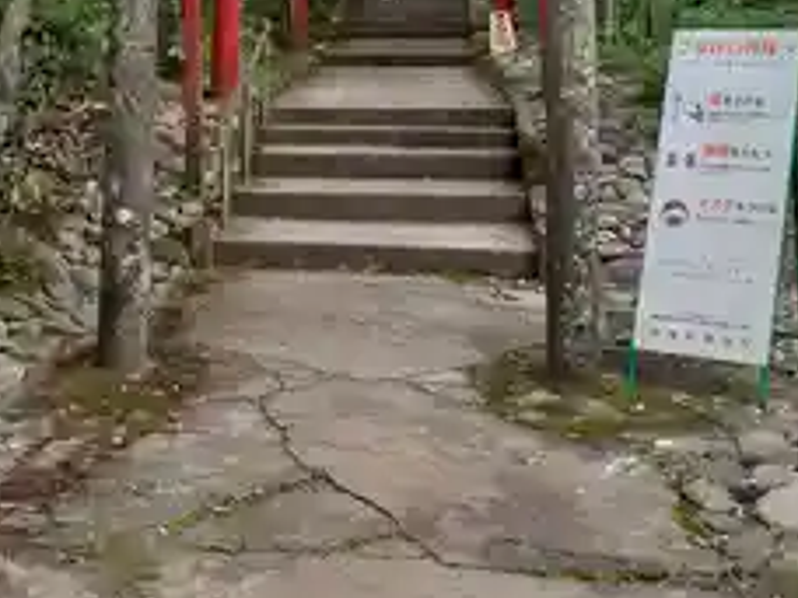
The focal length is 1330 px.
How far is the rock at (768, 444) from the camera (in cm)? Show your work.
Edges: (736, 447), (792, 446)
Physical size ~ 23.7 cm
Size in pixels = sqrt((792 - 736)**2 + (447 - 446)**2) = 56 px
Distance = focal length * physical size / size in pixels = 1330 * 23.7 / 56 = 562.9 cm
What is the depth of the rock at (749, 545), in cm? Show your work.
Edges: (730, 533), (767, 563)
Physical size ~ 16.8 cm
Size in pixels = sqrt((767 - 730)**2 + (563 - 533)**2) = 48 px
Distance = focal length * physical size / size in pixels = 1330 * 16.8 / 48 = 465.5 cm
